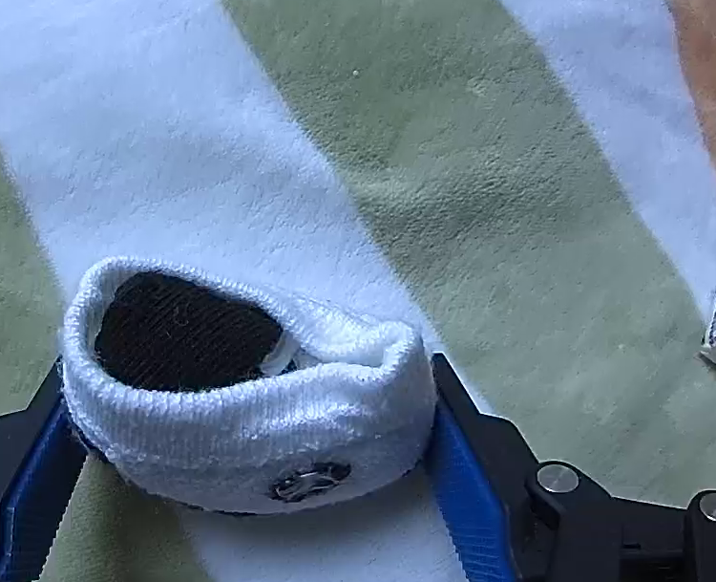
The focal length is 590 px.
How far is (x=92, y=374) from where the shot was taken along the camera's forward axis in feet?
0.25

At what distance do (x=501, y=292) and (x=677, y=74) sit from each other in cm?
10.3

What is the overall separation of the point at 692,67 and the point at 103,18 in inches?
7.24

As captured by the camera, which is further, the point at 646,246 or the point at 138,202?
the point at 646,246

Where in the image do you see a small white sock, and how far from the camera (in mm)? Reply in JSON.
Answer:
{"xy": [246, 403], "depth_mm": 83}

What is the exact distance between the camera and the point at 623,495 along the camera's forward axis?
0.13m

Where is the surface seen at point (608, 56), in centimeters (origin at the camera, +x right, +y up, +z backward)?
(7.8, 6.7, -15.6)

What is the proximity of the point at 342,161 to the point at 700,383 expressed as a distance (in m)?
0.11

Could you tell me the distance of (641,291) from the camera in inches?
5.66

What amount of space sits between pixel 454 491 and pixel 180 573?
0.190ft

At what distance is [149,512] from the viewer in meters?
0.11

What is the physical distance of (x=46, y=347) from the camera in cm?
11.5

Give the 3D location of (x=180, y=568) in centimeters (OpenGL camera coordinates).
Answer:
(-3.3, -5.8, -10.7)

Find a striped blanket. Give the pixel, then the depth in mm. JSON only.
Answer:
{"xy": [160, 11], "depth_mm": 132}

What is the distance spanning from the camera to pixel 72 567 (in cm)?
10.3

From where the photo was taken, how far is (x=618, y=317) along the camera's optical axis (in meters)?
0.14

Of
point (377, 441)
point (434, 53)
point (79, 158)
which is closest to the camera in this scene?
point (377, 441)

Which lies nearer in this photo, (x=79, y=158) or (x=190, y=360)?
(x=190, y=360)

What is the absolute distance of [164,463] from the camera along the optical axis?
82 mm
